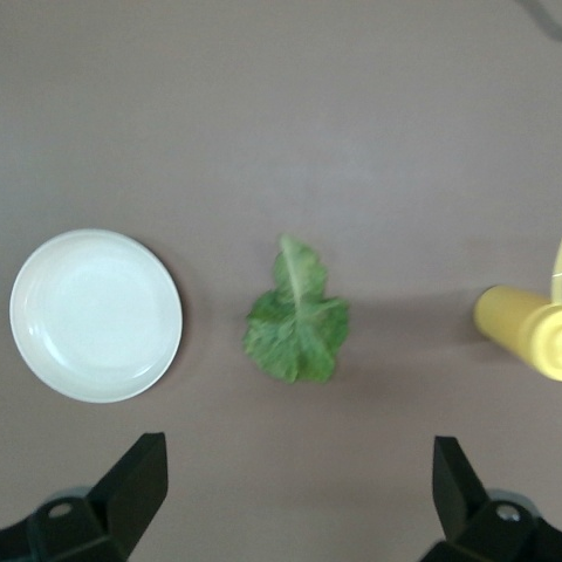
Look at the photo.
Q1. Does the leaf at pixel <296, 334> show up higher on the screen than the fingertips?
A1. yes

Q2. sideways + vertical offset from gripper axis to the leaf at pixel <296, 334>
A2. 2.8 cm left and 3.9 cm down

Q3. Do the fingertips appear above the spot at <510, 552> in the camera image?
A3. yes

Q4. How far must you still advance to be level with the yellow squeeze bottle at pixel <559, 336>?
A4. 18.9 cm

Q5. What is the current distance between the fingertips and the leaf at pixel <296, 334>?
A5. 35.1 cm

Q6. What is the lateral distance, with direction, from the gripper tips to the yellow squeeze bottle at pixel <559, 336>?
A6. 18.9 cm right

